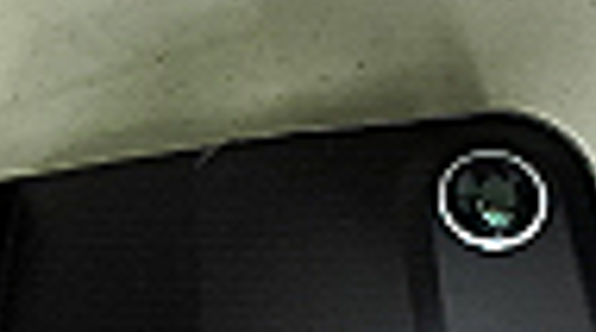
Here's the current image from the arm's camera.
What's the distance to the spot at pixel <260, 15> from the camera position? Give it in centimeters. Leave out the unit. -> 67.9
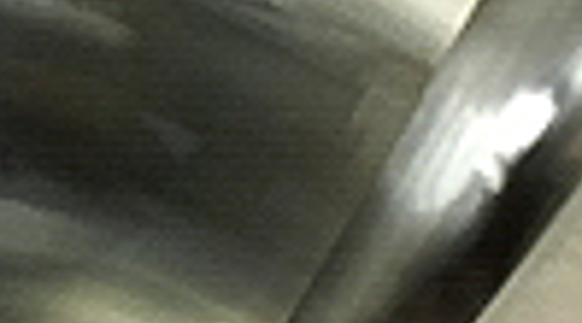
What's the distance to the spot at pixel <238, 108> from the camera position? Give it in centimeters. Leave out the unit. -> 19.1
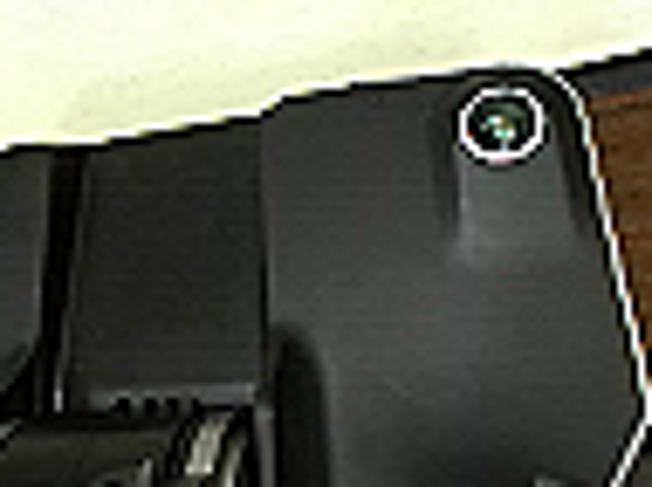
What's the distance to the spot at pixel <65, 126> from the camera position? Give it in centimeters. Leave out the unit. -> 83.9
